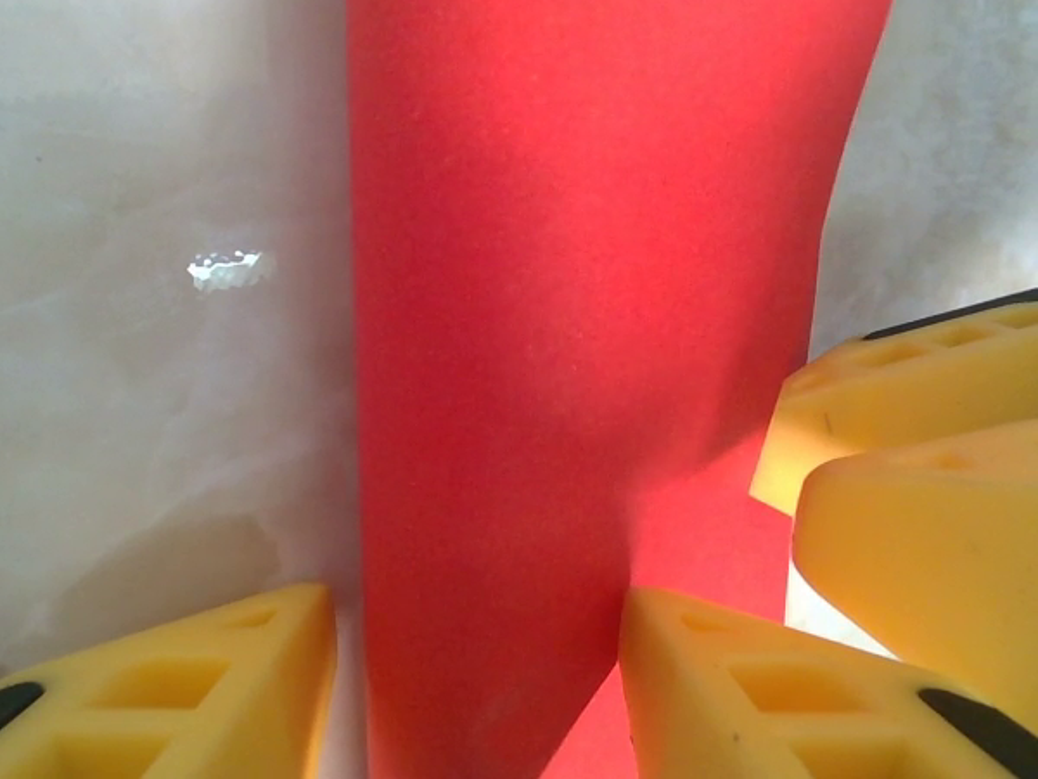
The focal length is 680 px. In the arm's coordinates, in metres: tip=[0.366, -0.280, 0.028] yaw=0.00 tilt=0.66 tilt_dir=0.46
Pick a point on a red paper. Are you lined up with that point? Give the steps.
Red paper: at (601, 130)
Where the gripper would land if lowered vertically: (471, 611)
Error right in the picture ≈ 0.023 m
Error up in the picture ≈ 0.067 m
Picture right, in the arm's axes = (cos(yaw), sin(yaw)) = (cos(0.00), sin(0.00)) = (1.000, 0.000)
Picture up, in the arm's axes = (-sin(yaw), cos(yaw)) = (0.000, 1.000)
Move = error right × picture right + error up × picture up = 0.023 × (1.000, 0.000) + 0.067 × (0.000, 1.000) = (0.023, 0.067) m
Goal = tip + move = (0.366, -0.280) + (0.023, 0.067) = (0.389, -0.213) m
Distance to move = √(0.023² + 0.067²) = 0.071 m
Lined up (within 0.02 m)? 0.071 ≥ 0.02, so no
